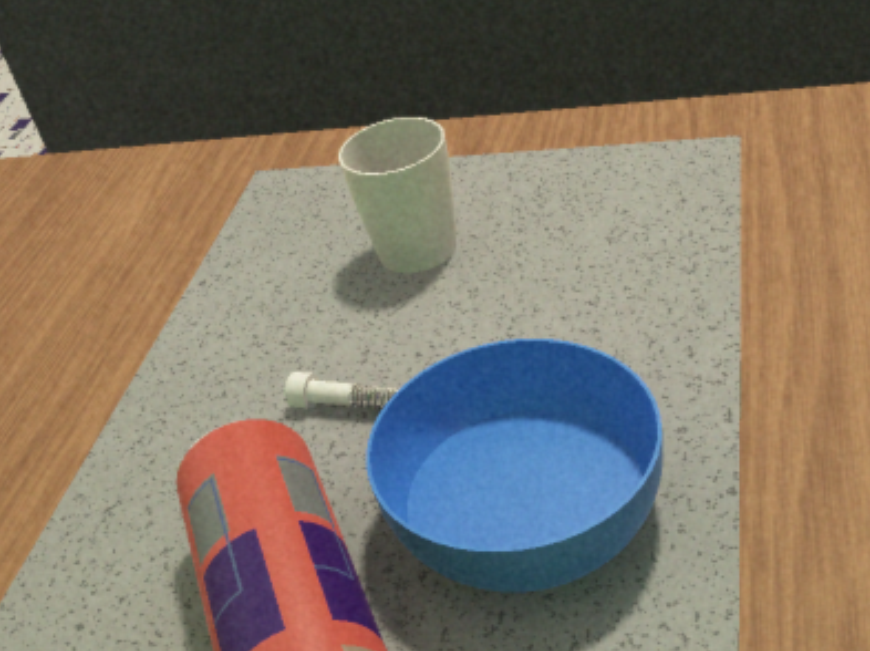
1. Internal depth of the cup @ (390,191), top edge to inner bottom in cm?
6.0
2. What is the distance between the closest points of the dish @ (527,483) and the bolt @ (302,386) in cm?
2.0
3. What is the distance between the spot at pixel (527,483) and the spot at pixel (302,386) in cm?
11.6
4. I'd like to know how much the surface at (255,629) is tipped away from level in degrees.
20
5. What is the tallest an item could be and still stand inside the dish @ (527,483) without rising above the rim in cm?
3.0
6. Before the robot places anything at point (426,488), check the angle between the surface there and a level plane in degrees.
0
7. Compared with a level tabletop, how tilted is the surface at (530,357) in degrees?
86
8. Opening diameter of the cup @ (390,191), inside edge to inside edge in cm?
5.0
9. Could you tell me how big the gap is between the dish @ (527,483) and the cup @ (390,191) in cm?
11.1
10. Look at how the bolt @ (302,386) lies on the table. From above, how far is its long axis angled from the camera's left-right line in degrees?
20
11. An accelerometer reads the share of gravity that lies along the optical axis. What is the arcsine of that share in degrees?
38
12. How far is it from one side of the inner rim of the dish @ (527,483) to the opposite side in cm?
10.3
